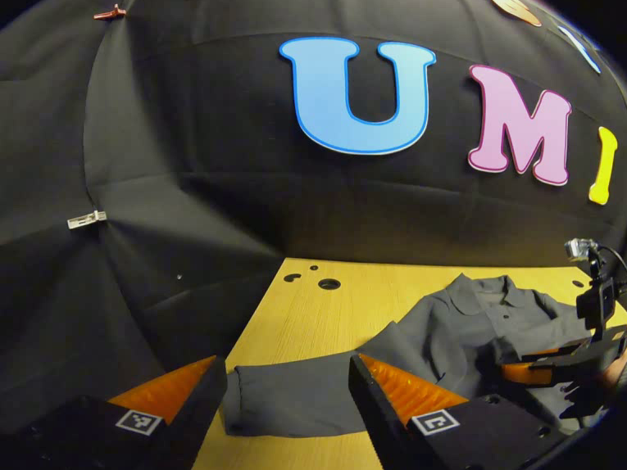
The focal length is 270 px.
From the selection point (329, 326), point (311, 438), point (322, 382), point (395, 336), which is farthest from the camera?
point (329, 326)

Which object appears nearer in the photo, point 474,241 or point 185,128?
point 185,128

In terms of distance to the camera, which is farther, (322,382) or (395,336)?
(395,336)

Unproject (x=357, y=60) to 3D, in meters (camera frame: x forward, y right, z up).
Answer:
(0.424, 0.103, 0.410)

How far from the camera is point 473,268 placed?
0.682 metres

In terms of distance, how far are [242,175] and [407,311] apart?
506mm

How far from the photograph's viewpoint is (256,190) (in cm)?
60.5

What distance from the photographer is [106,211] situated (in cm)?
44.9

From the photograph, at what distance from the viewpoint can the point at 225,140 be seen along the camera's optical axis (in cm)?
53.1

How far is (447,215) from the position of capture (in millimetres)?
606

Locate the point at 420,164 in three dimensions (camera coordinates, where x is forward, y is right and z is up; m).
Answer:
(0.541, 0.243, 0.179)

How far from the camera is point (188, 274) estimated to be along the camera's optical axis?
2.019 ft

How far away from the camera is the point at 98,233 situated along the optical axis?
0.433 metres

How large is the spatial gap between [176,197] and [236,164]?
179 millimetres

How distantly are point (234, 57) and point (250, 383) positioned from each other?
689 mm

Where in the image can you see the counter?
[305, 467]

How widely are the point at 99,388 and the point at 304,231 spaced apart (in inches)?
26.97

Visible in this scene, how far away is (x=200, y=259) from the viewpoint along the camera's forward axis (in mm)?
630
